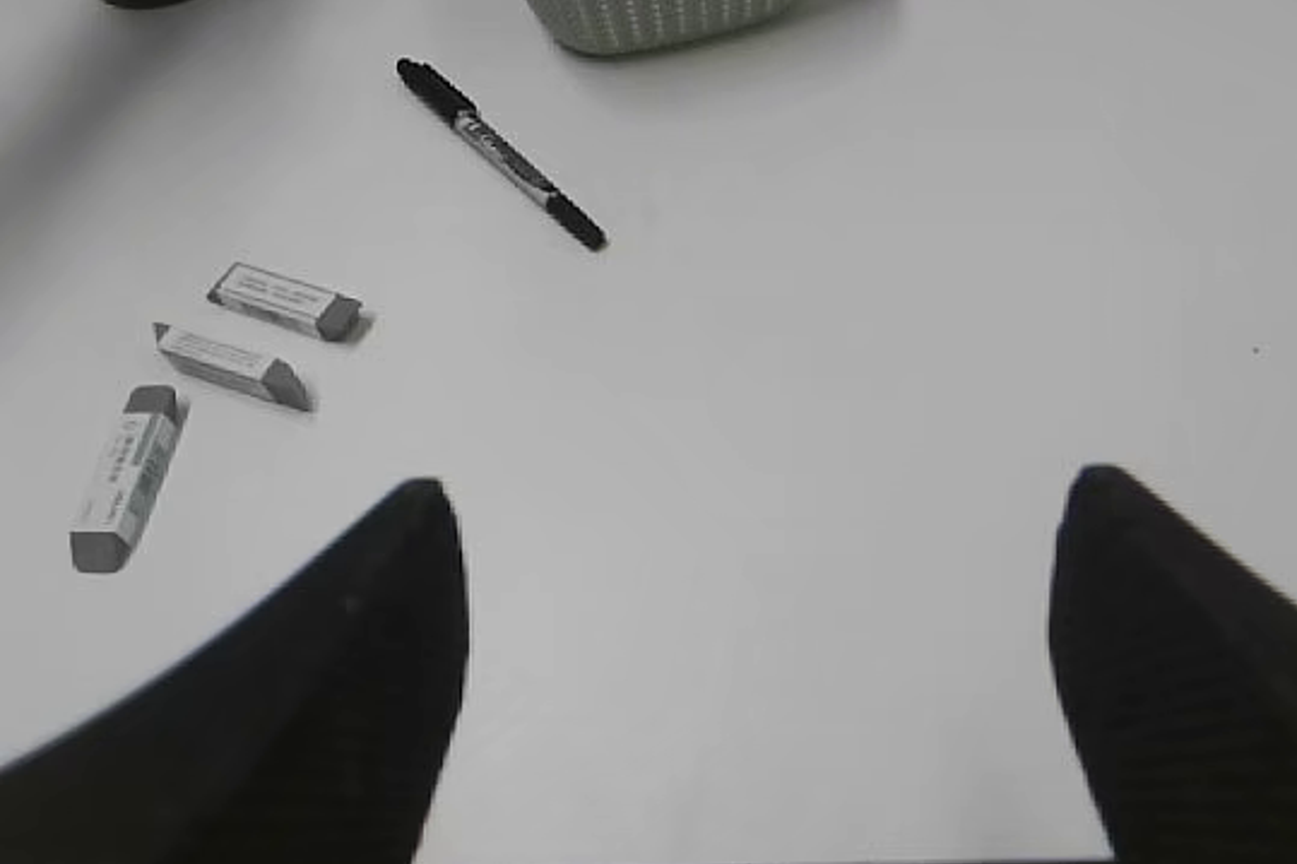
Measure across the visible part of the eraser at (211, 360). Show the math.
True span ≈ 5.6 cm
Edge pixels: (157, 344), (306, 389)
Span in pixels = √((306 − 157)² + (389 − 344)²) = 156 px
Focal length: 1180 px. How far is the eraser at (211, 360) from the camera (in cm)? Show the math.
Depth = focal length × true span / span in pixels = 1180 × 5.6 / 156 = 42.4 cm
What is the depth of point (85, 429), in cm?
41.3
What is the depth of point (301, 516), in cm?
38.8
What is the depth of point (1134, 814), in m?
0.101
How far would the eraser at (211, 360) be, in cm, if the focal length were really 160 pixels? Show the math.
Depth = focal length × true span / span in pixels = 160 × 5.6 / 156 = 5.7 cm
